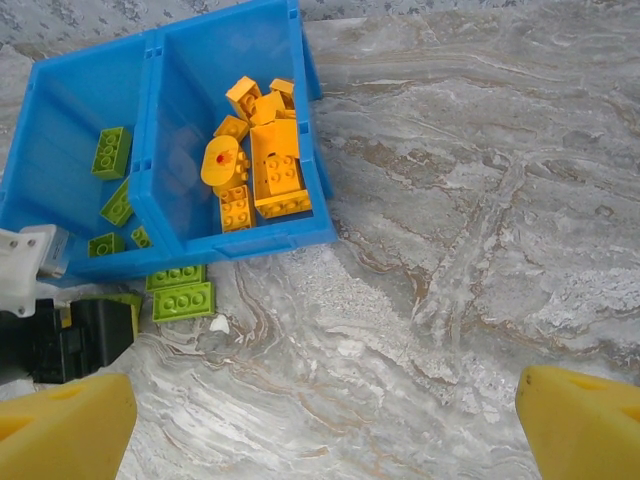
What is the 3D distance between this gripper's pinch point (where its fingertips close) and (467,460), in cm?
27.6

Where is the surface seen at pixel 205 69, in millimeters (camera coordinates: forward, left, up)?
(444, 132, 196)

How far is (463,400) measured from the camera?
1.049ft

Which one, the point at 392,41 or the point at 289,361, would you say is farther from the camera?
the point at 392,41

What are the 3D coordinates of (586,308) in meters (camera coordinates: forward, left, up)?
(0.324, -0.222, -0.057)

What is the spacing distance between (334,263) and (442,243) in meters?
0.106

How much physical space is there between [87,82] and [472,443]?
0.538m

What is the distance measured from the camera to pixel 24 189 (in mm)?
383

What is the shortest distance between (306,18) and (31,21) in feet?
1.500

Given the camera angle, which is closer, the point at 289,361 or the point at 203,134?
the point at 289,361

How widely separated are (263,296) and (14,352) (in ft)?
0.662

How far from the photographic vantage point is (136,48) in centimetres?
41.2

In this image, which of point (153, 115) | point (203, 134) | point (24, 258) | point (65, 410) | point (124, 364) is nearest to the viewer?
point (65, 410)

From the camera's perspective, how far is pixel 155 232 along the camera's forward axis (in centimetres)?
35.0

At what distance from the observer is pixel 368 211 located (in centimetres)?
40.1

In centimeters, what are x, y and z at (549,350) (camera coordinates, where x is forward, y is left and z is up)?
(31.9, -18.8, -9.1)

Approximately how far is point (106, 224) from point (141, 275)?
0.104 meters

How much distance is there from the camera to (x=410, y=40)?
0.472 m

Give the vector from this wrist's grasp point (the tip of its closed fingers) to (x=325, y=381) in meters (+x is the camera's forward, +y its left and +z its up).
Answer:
(0.255, -0.003, -0.091)

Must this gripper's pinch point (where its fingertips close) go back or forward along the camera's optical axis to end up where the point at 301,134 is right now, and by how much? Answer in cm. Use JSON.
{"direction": "forward", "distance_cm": 22.2}

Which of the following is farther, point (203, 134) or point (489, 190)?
point (203, 134)

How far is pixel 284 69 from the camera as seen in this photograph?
17.80 inches

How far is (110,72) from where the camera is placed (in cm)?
43.7

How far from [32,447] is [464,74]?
1.581 feet

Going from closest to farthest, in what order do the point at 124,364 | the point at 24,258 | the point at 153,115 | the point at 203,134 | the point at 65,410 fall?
the point at 65,410 < the point at 24,258 < the point at 153,115 < the point at 124,364 < the point at 203,134

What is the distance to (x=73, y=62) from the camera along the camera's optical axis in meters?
0.421

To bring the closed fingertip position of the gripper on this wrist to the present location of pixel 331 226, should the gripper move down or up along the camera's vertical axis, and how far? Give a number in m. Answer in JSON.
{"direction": "up", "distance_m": 0.048}
